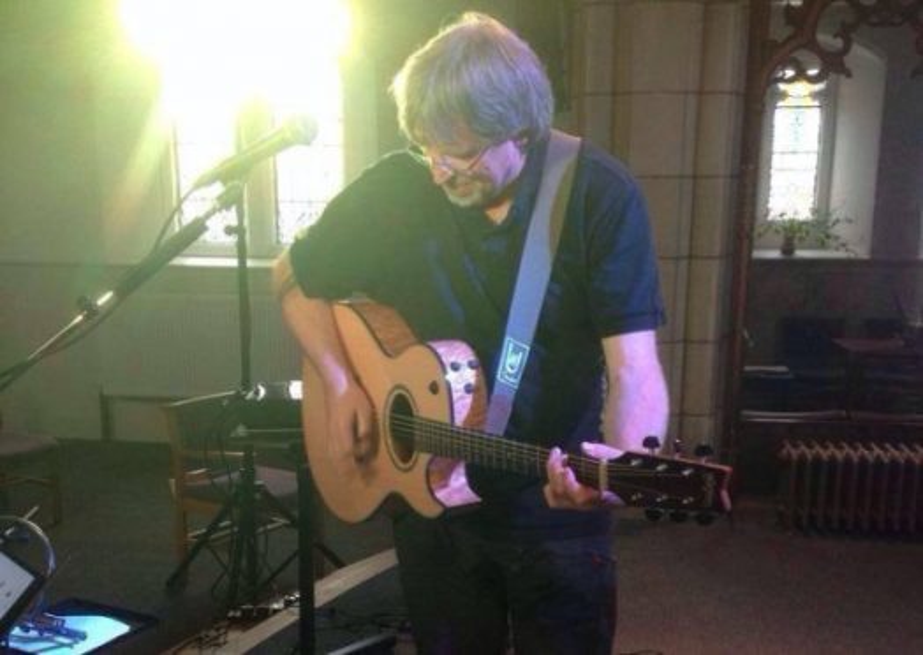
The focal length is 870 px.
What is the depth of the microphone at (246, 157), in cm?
193.3
